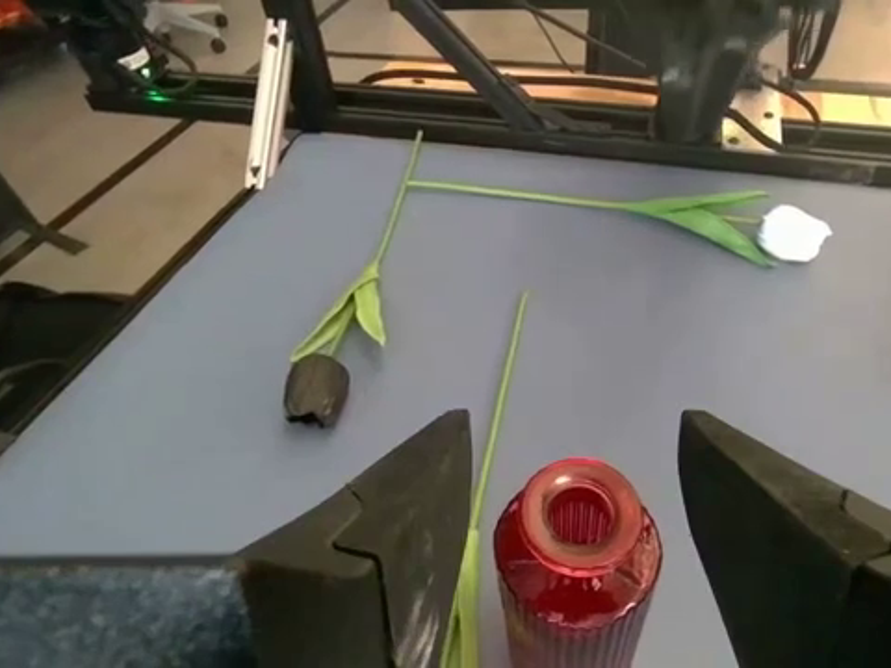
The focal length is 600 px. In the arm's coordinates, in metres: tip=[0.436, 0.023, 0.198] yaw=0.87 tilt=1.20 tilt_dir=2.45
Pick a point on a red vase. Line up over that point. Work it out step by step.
Red vase: pixel (576, 529)
Spot straight below the gripper: (567, 618)
Gap right in the image ≈ 0.004 m
Gap up in the image ≈ 0.023 m
Image right, in the arm's axes = (cos(yaw), sin(yaw)) = (cos(0.87), sin(0.87)) = (0.645, 0.764)
Image up, in the arm's axes = (-sin(yaw), cos(yaw)) = (-0.764, 0.645)
Move = gap right * image right + gap up * image up = 0.004 * (0.645, 0.764) + 0.023 * (-0.764, 0.645) = (-0.015, 0.018) m
Target = tip + move = (0.436, 0.023) + (-0.015, 0.018) = (0.421, 0.041) m
Distance to move = sqrt((-0.015)^2 + 0.018^2) = 0.023 m
Lined up before moving (within 0.02 m)? 0.023 >= 0.02, so no
